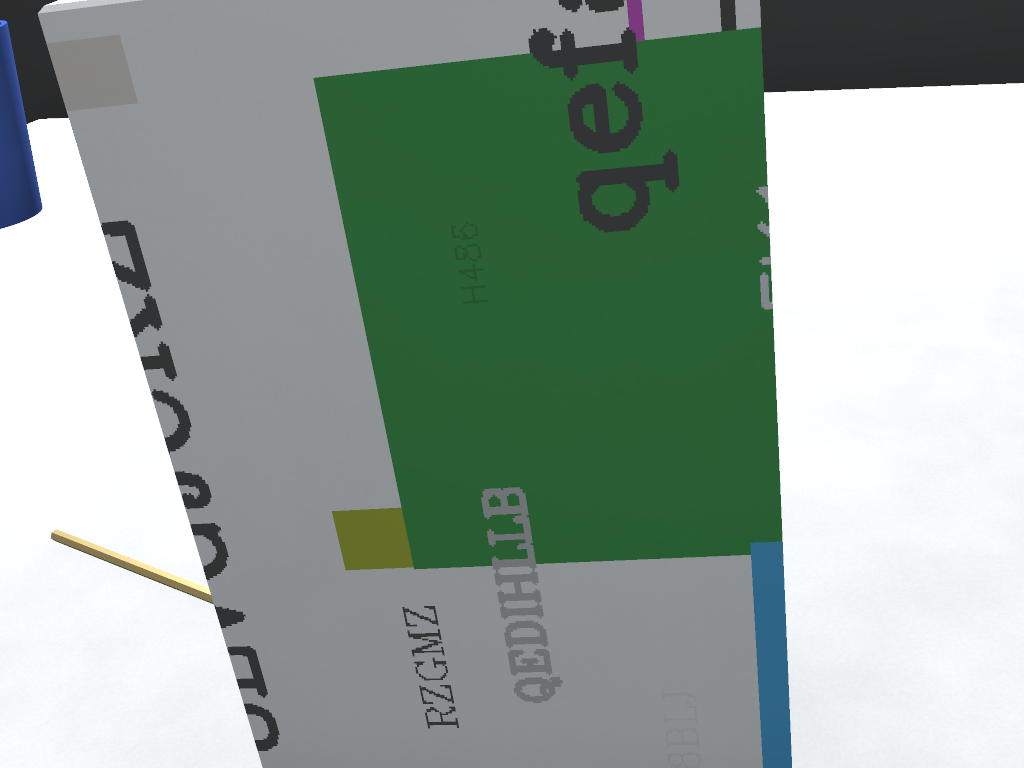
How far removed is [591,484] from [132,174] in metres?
0.081

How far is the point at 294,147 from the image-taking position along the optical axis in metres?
0.165

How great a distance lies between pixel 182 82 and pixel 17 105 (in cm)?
57.3

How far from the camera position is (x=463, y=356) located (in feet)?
0.580

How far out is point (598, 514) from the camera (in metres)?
0.187

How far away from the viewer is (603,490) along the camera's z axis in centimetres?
18.5

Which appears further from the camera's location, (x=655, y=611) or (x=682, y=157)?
(x=655, y=611)

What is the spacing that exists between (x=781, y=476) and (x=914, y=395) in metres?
0.061

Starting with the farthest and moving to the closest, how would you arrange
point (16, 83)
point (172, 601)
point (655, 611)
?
point (16, 83) → point (172, 601) → point (655, 611)

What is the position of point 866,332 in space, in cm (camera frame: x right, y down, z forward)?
(12.2, -1.8, 41.4)

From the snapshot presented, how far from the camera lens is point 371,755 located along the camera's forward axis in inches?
8.48

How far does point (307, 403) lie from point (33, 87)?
0.869 m

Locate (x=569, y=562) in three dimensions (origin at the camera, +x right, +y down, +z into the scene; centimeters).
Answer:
(0.9, 2.8, 19.1)

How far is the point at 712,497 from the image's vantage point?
7.20 inches

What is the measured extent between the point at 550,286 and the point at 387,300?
0.024m

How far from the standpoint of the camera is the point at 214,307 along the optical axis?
178mm

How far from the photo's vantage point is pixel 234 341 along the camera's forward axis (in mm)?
180

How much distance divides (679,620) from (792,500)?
0.467ft

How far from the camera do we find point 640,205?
16.3cm

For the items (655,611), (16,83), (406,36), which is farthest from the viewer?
(16,83)

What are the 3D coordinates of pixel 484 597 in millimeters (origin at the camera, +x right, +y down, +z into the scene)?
(-4, 35, 196)

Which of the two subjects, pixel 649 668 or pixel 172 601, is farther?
pixel 172 601
